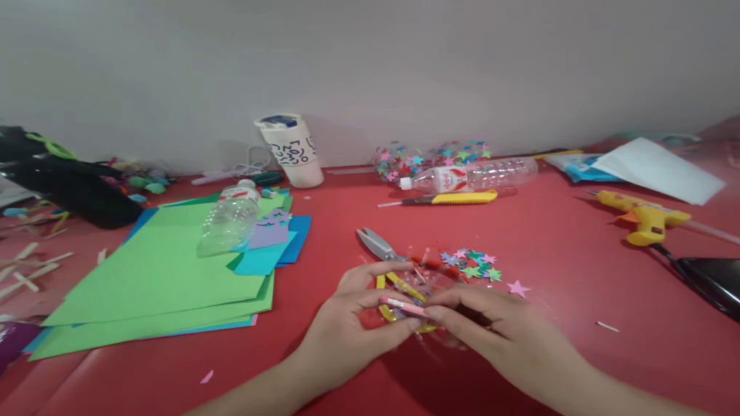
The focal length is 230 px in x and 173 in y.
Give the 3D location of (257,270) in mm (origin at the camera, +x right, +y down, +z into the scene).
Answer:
(-161, 119, 319)

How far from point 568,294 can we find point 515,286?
55 millimetres

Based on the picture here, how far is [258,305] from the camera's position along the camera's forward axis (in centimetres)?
26.9

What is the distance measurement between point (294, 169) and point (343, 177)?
11.2cm

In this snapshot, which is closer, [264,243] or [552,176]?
[264,243]

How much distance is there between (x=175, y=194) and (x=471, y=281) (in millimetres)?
659

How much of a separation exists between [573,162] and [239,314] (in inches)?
26.87

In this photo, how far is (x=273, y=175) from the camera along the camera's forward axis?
0.581 meters

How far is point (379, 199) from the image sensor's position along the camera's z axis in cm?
46.3

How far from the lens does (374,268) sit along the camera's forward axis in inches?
8.41

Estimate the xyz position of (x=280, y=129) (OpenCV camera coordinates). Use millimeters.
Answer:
(-154, -178, 415)

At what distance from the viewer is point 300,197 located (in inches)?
19.59

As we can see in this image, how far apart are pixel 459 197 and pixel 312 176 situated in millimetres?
310

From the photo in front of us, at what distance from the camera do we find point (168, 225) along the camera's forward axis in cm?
43.4

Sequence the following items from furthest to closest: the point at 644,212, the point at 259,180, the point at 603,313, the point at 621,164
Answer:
the point at 259,180 > the point at 621,164 > the point at 644,212 > the point at 603,313

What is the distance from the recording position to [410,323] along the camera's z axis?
0.174 m

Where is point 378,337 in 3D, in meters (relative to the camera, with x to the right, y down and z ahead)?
(0.007, 0.125, 0.157)

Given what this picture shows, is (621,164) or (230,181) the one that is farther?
(230,181)

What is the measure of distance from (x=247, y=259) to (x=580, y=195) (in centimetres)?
57.7

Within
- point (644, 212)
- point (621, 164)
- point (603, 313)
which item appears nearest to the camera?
point (603, 313)

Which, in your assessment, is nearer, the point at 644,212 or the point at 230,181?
the point at 644,212

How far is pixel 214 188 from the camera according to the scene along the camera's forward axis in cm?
55.2

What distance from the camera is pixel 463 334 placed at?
0.152 m
